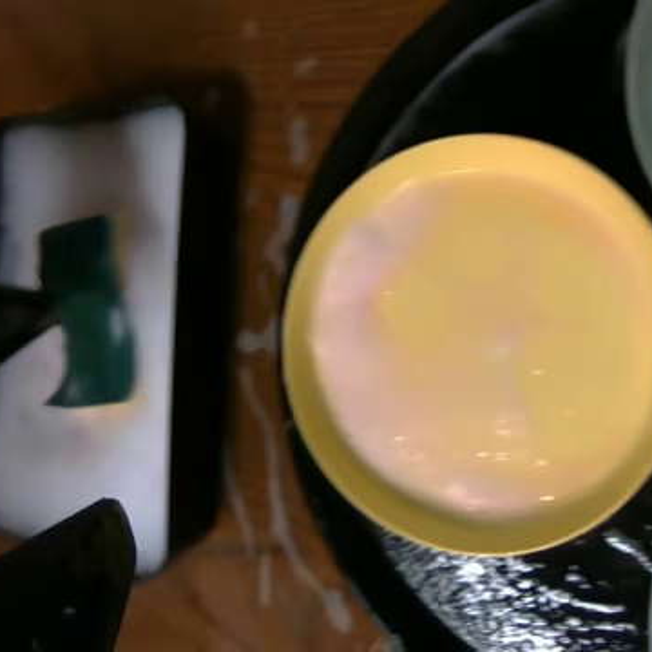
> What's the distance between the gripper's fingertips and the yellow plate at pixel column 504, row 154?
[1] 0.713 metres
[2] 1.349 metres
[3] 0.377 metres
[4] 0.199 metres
4
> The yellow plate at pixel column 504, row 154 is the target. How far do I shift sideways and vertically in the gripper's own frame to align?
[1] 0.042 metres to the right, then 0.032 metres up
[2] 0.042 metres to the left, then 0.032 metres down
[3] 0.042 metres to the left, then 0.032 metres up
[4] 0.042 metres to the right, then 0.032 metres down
1
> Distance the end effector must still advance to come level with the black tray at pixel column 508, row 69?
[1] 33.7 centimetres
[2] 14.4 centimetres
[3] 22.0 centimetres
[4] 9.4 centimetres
3
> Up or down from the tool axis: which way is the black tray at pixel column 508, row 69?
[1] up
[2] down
1
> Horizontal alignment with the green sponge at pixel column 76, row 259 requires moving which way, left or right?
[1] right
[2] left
2
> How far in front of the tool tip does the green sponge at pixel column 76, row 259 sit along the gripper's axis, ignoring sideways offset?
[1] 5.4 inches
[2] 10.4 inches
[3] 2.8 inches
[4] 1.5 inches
2
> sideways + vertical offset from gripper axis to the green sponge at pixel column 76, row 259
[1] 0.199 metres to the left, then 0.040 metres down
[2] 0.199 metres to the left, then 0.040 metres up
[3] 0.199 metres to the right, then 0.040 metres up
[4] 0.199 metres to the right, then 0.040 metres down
1
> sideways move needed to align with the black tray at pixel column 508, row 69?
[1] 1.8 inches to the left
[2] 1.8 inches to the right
2
